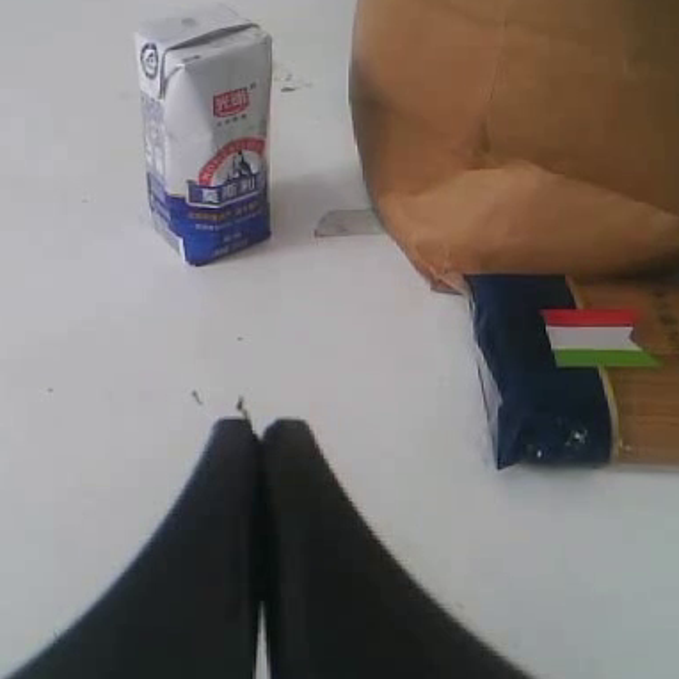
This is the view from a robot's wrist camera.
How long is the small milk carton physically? About 10.7 centimetres, I think.
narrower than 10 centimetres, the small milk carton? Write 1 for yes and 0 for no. 1
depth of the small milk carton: 35.3 centimetres, roughly.
